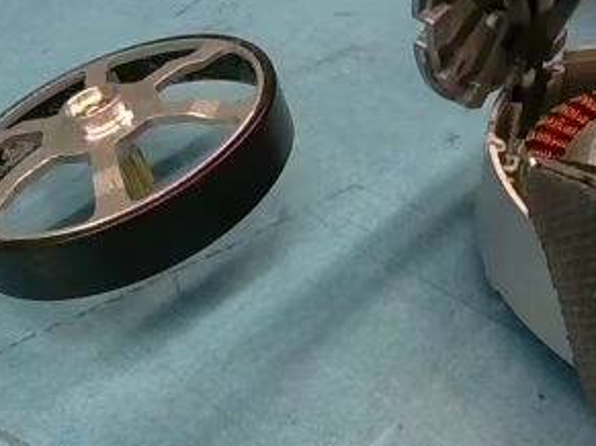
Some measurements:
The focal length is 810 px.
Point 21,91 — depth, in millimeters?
Depth: 243 mm.
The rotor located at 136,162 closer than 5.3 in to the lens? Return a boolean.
false
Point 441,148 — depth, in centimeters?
Close to 22.2 cm.
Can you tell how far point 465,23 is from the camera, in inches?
The depth is 6.0 in.
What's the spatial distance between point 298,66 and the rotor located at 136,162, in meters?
~0.091 m
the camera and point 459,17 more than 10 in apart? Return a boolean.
false
